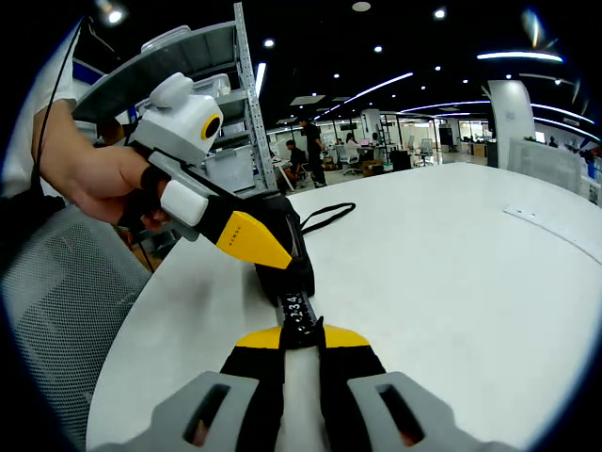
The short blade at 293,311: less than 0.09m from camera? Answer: no
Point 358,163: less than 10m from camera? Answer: yes
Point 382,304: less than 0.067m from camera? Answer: no
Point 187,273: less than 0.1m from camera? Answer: no
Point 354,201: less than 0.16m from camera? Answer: no
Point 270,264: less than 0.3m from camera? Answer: yes
